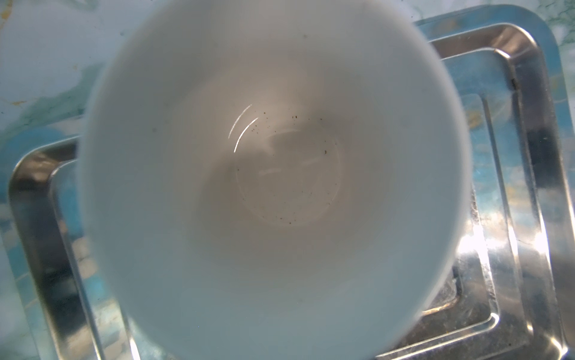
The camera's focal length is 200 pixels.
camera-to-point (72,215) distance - 12.6 centimeters
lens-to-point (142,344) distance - 13.1 centimeters
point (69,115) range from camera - 12.4 centimeters
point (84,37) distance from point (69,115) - 4.5 centimeters
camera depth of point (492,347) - 14.3 centimeters
